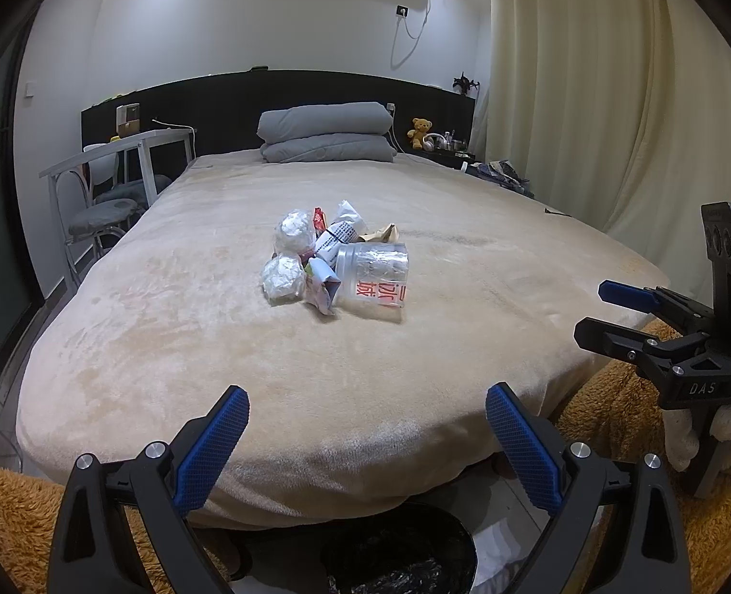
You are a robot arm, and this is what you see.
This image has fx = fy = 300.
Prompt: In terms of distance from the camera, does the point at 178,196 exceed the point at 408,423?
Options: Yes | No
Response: Yes

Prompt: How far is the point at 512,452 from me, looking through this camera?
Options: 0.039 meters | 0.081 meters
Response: 0.081 meters

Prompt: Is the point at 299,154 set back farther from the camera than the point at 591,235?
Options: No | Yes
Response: Yes

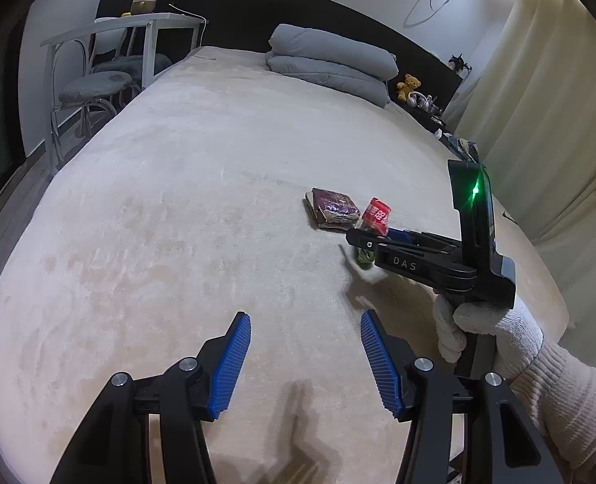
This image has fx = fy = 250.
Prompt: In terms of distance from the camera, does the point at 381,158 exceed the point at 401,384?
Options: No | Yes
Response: Yes

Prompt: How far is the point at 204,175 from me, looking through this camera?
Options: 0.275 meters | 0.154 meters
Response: 0.275 meters

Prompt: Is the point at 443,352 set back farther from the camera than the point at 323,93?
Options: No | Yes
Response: No

